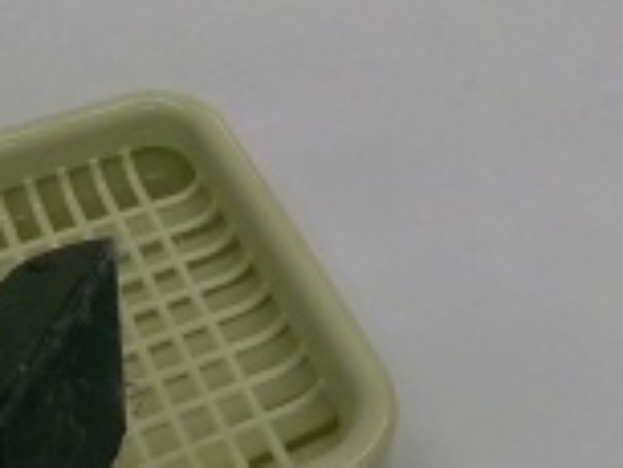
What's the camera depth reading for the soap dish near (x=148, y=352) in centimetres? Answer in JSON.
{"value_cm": 20.3}

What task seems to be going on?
A dark, pointed object seems to be being put into or taken out of a light green plastic basket.

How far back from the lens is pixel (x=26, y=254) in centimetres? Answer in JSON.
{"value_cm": 22.0}

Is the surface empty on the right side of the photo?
Yes, the right side shows only bare surface.

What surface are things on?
A plain, pale grey surface

